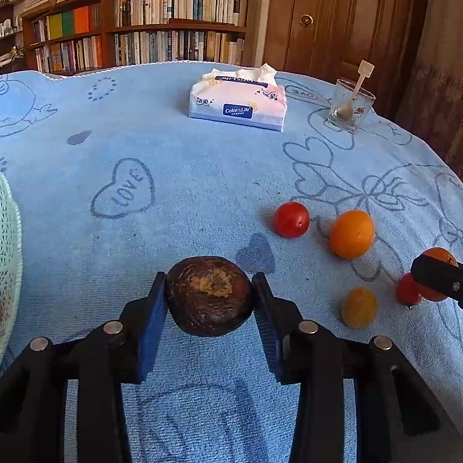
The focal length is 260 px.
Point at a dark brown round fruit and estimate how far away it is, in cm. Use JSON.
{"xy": [209, 295], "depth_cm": 10.2}
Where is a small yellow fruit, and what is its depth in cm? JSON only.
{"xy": [359, 307], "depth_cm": 13.6}
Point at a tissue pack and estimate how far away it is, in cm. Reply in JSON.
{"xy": [238, 102], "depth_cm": 29.8}
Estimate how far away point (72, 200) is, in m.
0.20
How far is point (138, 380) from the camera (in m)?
0.06
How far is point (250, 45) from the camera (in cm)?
101.7
